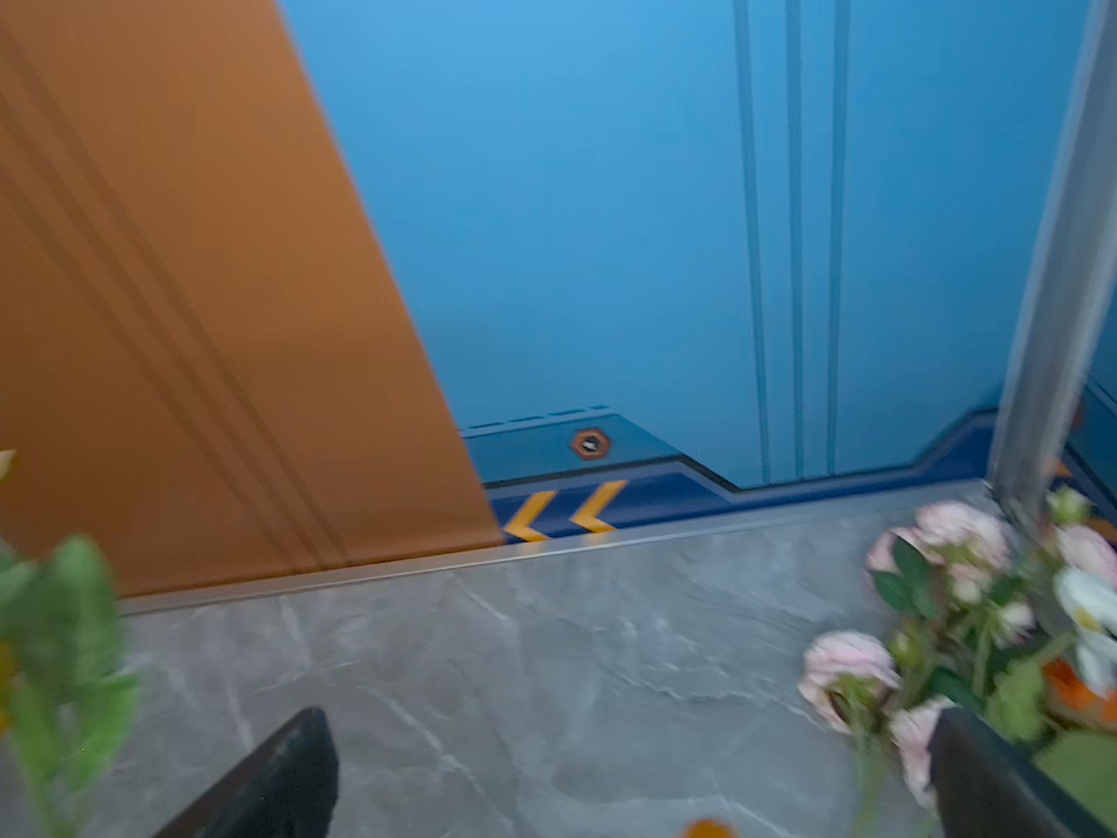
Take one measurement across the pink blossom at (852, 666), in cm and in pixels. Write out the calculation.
Real span: about 7.4 cm
Endpoints: (812, 705), (879, 642)
Apparent span = sqrt((879 - 812)^2 + (705 - 642)^2) = 92 px
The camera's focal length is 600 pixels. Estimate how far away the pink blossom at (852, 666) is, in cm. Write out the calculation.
Depth = focal length * real span / apparent span = 600 * 7.4 / 92 = 48.3 cm
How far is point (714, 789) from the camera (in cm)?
48.0
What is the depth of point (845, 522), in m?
0.653
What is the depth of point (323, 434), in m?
0.646
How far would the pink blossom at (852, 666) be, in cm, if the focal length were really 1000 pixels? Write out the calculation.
Depth = focal length * real span / apparent span = 1000 * 7.4 / 92 = 80.4 cm
